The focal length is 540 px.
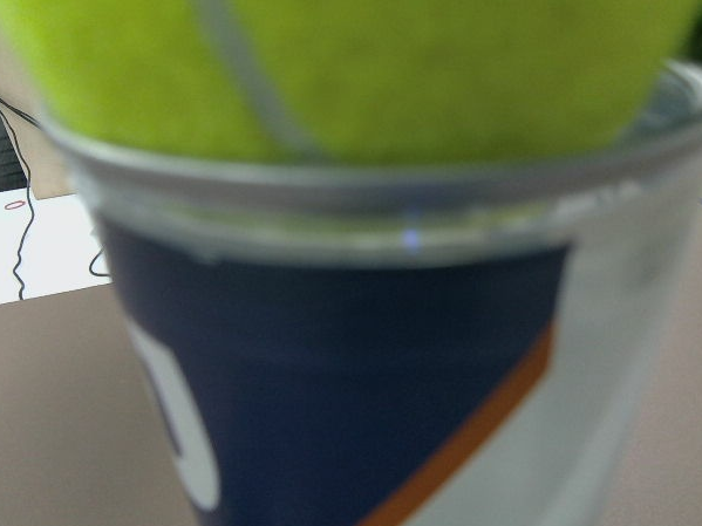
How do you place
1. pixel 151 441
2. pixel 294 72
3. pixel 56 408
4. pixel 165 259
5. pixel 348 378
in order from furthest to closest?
pixel 56 408, pixel 151 441, pixel 294 72, pixel 165 259, pixel 348 378

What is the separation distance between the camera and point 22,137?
979 mm

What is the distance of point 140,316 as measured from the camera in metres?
0.20

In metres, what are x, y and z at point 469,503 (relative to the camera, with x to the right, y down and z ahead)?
(0.038, 0.078, 0.175)

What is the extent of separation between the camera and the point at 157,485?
310 millimetres

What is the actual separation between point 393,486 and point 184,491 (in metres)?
0.18

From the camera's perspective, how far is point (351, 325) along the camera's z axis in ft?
0.53

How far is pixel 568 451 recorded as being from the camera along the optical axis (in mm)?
205

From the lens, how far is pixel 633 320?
0.908 feet

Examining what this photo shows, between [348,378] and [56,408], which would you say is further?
[56,408]

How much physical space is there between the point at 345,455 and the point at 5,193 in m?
1.17

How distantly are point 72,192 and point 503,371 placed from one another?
1.05 metres

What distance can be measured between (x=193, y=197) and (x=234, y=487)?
9.6 cm

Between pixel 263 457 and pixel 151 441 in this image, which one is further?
pixel 151 441

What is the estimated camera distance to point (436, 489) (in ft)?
0.56

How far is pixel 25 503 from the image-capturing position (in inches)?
12.16

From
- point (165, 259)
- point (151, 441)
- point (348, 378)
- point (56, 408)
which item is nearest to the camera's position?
point (348, 378)

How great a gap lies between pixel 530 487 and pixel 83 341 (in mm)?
374

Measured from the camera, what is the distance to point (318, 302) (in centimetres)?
16.0

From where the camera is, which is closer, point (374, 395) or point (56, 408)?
point (374, 395)

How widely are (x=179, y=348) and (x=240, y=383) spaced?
0.093 feet

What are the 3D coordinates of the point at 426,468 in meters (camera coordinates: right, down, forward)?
(0.023, 0.064, 0.169)

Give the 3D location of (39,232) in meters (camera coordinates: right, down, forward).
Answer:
(-0.514, -0.050, 0.904)
